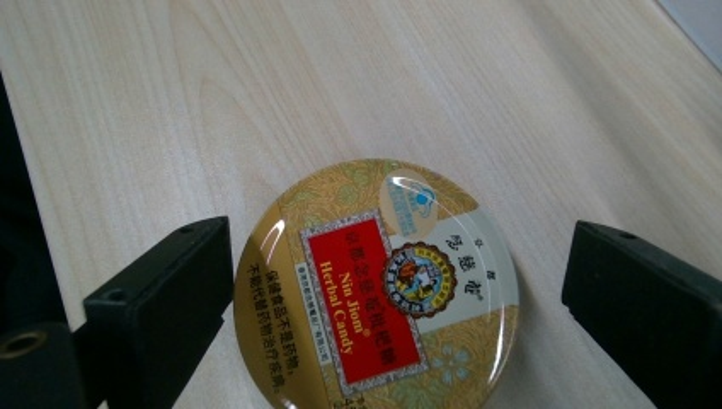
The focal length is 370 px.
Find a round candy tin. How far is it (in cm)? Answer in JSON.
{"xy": [377, 295], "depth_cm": 8.9}
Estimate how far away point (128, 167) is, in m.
0.127
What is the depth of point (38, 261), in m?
0.185
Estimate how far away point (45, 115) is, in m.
0.135
